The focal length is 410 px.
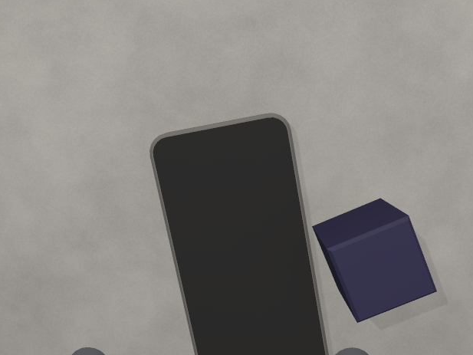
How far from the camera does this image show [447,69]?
20.3cm

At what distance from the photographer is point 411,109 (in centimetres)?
20.6

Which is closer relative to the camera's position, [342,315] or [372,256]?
[372,256]

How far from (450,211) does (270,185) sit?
0.097 metres

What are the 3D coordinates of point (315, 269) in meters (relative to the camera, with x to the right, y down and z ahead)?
(0.042, 0.049, 0.220)

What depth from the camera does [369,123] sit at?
20.8cm

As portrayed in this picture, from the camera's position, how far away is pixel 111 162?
21.1 cm

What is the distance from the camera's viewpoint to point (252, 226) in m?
0.208

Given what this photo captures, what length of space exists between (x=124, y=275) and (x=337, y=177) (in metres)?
0.125

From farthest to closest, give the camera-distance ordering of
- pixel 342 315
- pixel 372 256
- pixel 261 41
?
pixel 342 315 → pixel 261 41 → pixel 372 256

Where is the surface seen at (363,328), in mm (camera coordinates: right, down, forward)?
(70, 83, 226)

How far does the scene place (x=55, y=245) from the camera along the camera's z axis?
218 mm

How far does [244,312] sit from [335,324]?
5.2cm

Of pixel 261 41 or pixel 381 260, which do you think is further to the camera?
pixel 261 41

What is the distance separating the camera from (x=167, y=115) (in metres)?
0.207

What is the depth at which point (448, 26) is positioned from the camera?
20.0 cm

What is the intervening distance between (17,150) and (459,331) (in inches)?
10.07

